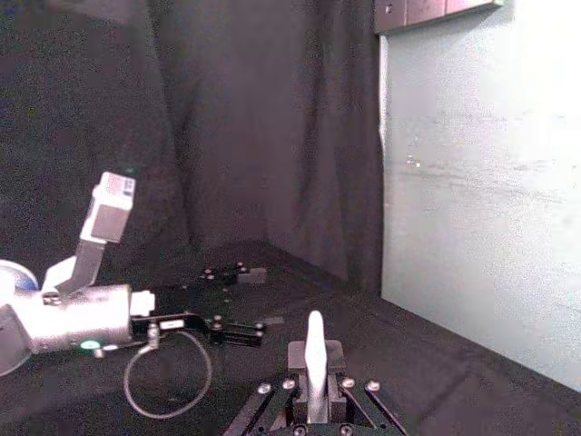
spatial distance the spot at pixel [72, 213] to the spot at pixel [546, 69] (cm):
91.0
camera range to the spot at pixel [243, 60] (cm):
76.3
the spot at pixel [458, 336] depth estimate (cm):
48.2
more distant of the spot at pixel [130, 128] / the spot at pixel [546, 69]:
spot at pixel [130, 128]
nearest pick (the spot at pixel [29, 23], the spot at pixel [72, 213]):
spot at pixel [29, 23]
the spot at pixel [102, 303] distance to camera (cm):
33.0
